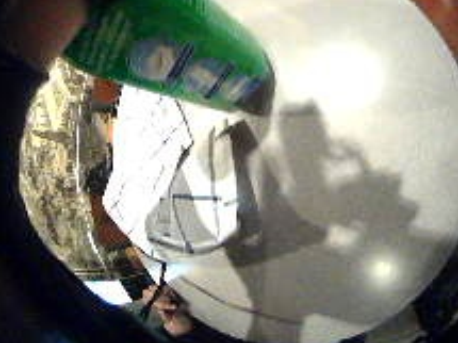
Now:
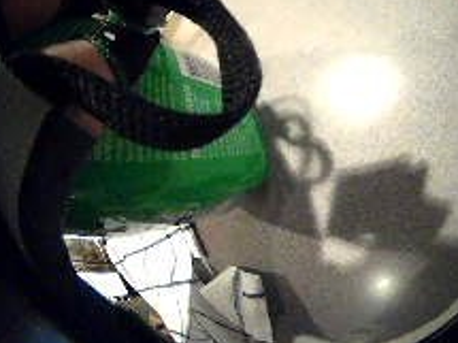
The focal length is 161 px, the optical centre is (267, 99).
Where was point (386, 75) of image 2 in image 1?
out of view
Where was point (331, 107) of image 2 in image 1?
[264, 18]
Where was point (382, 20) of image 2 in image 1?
out of view
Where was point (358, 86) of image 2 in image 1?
[277, 6]
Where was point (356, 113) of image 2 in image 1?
[276, 16]
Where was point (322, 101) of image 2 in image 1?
[260, 16]
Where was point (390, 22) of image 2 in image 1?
out of view
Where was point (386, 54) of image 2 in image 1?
out of view
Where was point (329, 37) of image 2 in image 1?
out of view
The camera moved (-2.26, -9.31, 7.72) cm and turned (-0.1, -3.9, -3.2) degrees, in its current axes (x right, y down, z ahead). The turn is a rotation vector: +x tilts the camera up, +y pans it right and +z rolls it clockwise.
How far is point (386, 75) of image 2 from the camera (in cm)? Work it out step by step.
In image 1: out of view, so can't triangulate
Depth: about 7.4 cm
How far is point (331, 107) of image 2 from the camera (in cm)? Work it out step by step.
In image 1: (264, 18)
Lens distortion: too large to triangulate
Depth: about 8.6 cm
